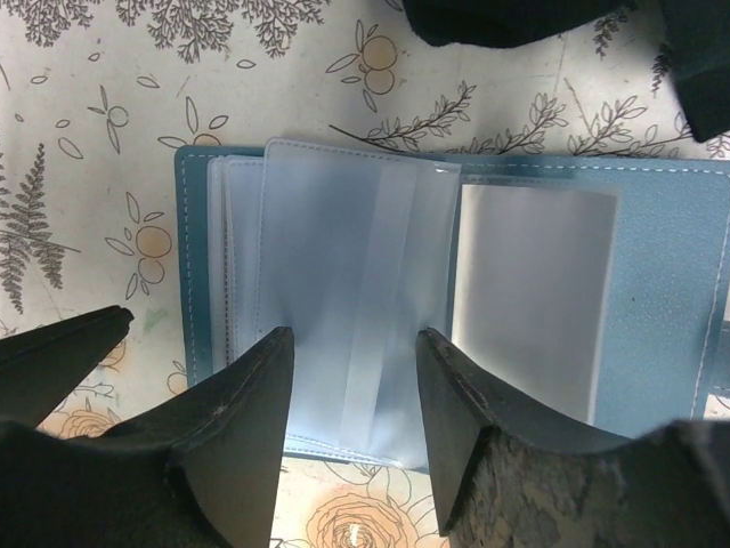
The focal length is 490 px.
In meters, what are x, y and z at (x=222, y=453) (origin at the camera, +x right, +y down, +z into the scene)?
(-0.021, 0.026, 0.072)

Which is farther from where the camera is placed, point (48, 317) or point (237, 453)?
point (48, 317)

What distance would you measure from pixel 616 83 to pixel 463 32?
6.2 cm

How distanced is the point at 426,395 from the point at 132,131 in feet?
0.405

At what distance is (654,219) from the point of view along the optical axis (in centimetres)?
14.3

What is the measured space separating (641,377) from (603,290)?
0.033 metres

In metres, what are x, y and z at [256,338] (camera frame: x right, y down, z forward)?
(-0.036, 0.021, 0.161)

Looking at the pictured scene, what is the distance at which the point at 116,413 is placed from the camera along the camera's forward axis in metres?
0.179

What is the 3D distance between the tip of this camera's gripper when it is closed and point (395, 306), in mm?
17

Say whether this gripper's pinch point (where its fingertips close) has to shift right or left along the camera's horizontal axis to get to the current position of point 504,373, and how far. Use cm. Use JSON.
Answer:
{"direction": "right", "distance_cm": 4.6}

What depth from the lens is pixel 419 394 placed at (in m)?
0.148

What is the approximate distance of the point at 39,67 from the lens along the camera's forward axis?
15.8 cm

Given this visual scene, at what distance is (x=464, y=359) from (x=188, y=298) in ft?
0.320

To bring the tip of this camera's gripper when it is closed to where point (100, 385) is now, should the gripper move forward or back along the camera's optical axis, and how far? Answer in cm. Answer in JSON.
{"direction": "forward", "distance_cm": 2.8}

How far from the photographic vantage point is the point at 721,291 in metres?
0.144

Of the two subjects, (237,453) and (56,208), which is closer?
(237,453)

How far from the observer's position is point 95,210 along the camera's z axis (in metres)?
0.165

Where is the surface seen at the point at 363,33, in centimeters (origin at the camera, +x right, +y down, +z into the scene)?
(-0.1, -7.0, 14.5)

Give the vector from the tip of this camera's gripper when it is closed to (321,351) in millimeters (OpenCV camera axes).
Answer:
(-11, 5, 10)

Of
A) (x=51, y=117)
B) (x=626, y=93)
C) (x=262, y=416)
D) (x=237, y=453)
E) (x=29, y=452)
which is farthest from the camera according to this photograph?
(x=51, y=117)

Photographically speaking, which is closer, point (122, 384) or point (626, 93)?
point (626, 93)

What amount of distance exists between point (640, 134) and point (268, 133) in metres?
0.109

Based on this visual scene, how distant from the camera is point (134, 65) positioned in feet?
0.506

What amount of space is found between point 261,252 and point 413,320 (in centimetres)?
5.2

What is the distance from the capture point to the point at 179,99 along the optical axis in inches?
6.09

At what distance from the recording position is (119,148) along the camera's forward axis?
0.524 ft

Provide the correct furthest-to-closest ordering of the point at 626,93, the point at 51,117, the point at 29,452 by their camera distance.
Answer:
1. the point at 51,117
2. the point at 626,93
3. the point at 29,452
